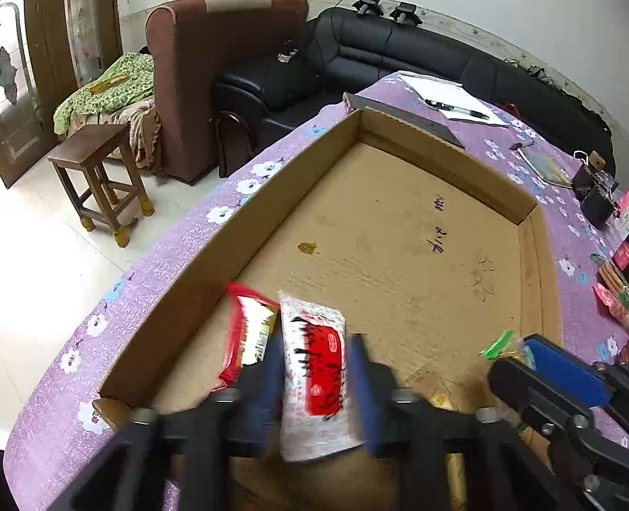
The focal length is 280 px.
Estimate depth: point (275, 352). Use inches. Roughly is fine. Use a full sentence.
The scene depth at point (275, 352) is 4 inches.

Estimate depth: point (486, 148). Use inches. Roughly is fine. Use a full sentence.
The scene depth at point (486, 148) is 14 inches.

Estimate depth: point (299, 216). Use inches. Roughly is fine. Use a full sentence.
The scene depth at point (299, 216) is 8 inches.

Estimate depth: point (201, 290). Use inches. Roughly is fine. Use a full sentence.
The scene depth at point (201, 290) is 5 inches.

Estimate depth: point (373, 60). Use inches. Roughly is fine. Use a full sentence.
The scene depth at point (373, 60) is 45 inches.

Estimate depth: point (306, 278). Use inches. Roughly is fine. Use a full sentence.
The scene depth at point (306, 278) is 6 inches.

